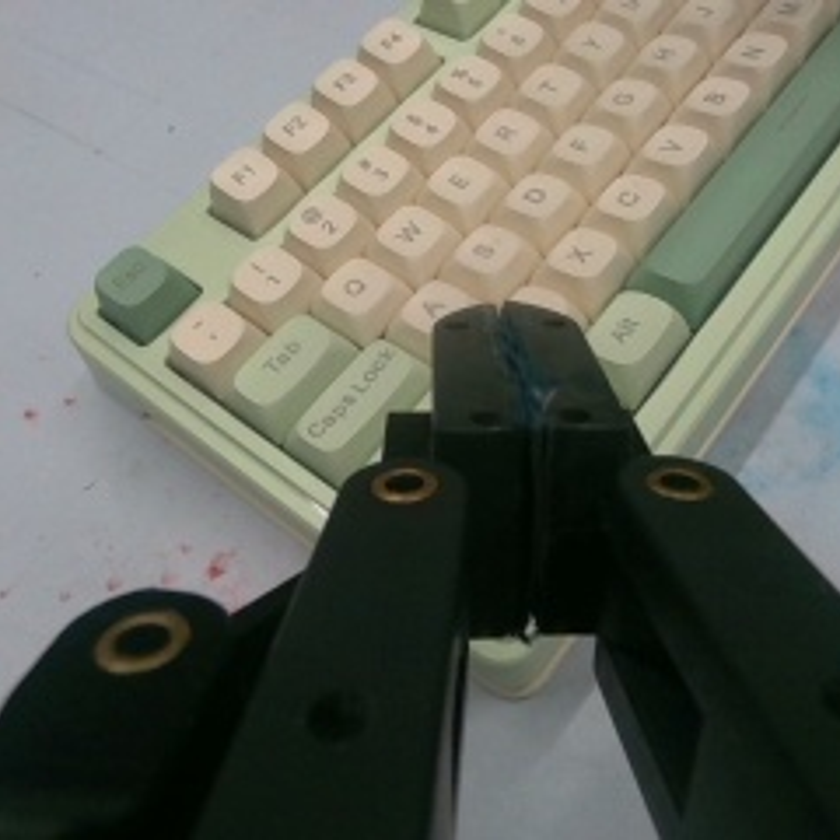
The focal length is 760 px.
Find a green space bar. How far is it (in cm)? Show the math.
Location: (701, 253)
Endpoints: (757, 125), (816, 169)
Size in pixels = √((816 − 757)² + (169 − 125)²) = 74 px
Real size ≈ 1.7 cm
Distance = focal length × real size ÷ size in pixels = 760 × 1.7 ÷ 74 = 17.5 cm
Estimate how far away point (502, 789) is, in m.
0.141
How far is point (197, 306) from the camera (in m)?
0.182
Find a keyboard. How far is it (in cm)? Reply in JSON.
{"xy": [614, 162], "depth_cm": 18.0}
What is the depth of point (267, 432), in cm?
16.1
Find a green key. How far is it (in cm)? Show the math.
Location: (145, 292)
Endpoints: (111, 320), (166, 265)
Size in pixels = √((166 − 111)² + (320 − 265)²) = 78 px
Real size ≈ 1.8 cm
Distance = focal length × real size ÷ size in pixels = 760 × 1.8 ÷ 78 = 17.5 cm
